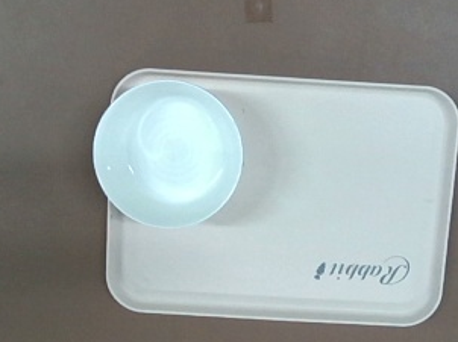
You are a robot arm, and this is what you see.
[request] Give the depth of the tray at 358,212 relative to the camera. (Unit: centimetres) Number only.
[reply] 53.2
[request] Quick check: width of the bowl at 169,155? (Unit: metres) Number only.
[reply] 0.119
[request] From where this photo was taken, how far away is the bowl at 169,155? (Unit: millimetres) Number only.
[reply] 507
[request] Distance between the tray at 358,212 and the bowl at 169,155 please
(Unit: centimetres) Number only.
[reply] 17.7
